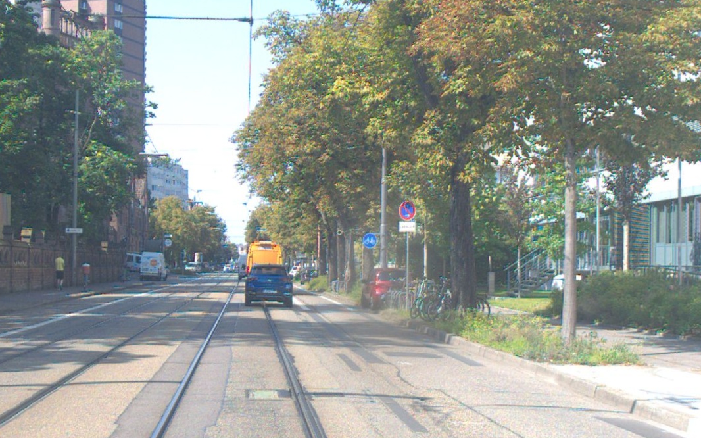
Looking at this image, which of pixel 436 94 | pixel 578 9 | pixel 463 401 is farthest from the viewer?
pixel 436 94

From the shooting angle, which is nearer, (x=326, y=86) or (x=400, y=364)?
(x=400, y=364)

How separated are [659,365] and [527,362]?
2.09 m

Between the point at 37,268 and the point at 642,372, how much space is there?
3973cm

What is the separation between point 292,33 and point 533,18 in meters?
14.2

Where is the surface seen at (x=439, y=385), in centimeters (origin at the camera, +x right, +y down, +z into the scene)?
(120, 216, 1448)

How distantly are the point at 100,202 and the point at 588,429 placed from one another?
58.6 metres

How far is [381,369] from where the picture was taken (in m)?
16.2

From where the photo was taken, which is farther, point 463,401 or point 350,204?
point 350,204

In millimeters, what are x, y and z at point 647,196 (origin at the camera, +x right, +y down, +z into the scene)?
(9869, -676, 36323)

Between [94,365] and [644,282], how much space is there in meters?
16.9

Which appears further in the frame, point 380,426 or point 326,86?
point 326,86

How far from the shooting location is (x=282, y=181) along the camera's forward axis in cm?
7311

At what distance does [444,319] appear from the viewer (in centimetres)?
2807

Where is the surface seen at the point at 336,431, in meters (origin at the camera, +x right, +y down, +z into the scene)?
(-0.13, 1.92, 10.07)

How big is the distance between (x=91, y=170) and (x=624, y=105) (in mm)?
52564

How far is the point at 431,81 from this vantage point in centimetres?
2526

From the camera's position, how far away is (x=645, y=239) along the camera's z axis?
143 ft

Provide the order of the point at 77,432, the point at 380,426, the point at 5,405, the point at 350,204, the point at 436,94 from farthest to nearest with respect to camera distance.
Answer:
the point at 350,204, the point at 436,94, the point at 5,405, the point at 380,426, the point at 77,432

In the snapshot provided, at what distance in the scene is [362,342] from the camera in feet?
74.4

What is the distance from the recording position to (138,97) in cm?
6972

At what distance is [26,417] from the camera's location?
10460 millimetres

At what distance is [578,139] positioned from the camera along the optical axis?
1906 cm
